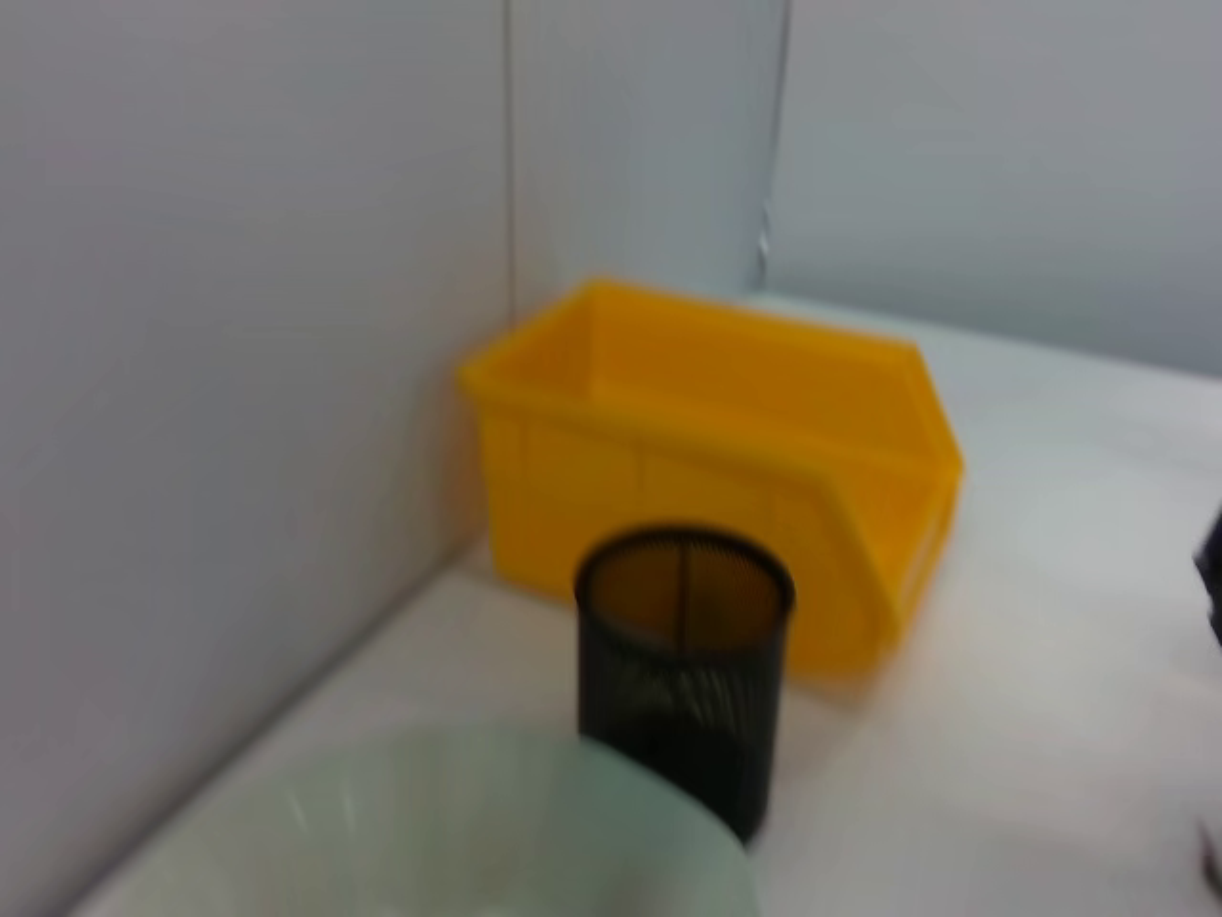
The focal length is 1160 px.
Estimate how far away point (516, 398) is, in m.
0.537
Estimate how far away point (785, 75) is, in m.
0.903
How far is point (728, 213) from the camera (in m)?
0.882
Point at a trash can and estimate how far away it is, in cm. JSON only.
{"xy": [680, 698], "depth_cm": 41.1}
